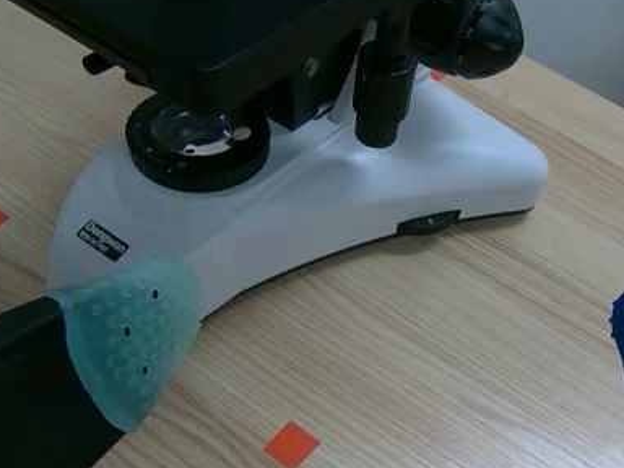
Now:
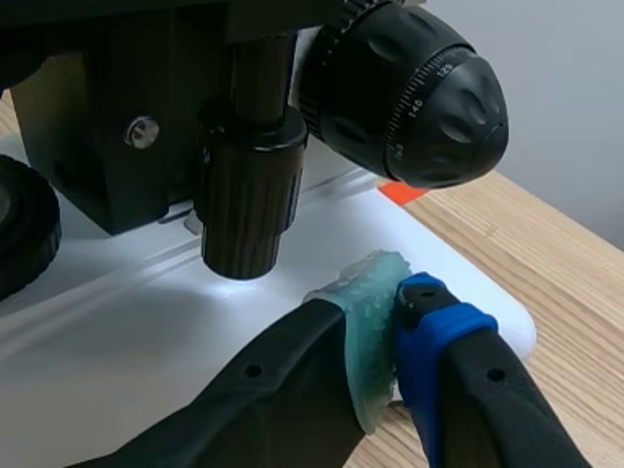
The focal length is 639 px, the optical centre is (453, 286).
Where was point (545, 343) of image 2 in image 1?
[552, 173]
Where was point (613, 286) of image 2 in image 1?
[601, 128]
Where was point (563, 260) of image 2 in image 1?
[562, 112]
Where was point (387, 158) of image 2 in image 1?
[452, 64]
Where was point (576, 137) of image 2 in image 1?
out of view
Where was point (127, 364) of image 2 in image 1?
[319, 206]
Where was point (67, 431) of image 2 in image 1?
[290, 248]
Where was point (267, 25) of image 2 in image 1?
[402, 9]
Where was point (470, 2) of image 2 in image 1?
out of view
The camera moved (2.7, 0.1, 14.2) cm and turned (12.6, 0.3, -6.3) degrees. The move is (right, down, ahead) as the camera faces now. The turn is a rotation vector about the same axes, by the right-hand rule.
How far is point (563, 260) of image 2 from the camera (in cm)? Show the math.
Match in image 1: (562, 112)
Lens distortion: small
Without the rotation = (562, 112) rotated by (-12.6, -0.3, 6.3) degrees = (565, 269)
Shift in y = 269 - 260 = 9 px, too small to triangulate
Depth by eye ≈ 39.3 cm
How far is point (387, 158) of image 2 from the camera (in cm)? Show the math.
Match in image 1: (452, 64)
Lens distortion: small
Without the rotation = (452, 64) rotated by (-12.6, -0.3, 6.3) degrees = (464, 213)
Shift in x = 464 - 387 = 77 px
Pixels from centre = 464 - 453 = 11 px
Depth = (focal length * move right - pixels from centre * move ahead) / shift = (639 * 2.7 - 11 * 14.2) / 77 = (1725.3 - 156.2) / 77 = 1569.1 / 77 = 20.4 cm
